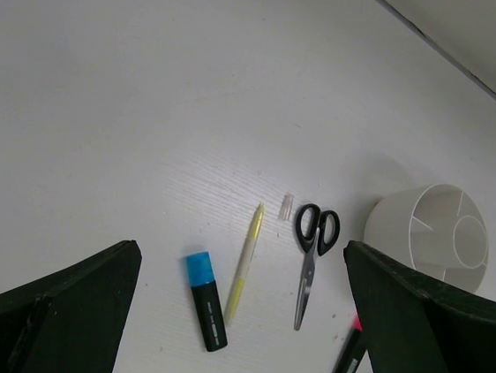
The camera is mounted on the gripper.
fingertip advance needed to reach the yellow pen: 0.14m
camera range to the scissors: 0.44m
the white round organiser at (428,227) lateral displacement from the jaws: right 0.21m
the scissors left/right of gripper: right
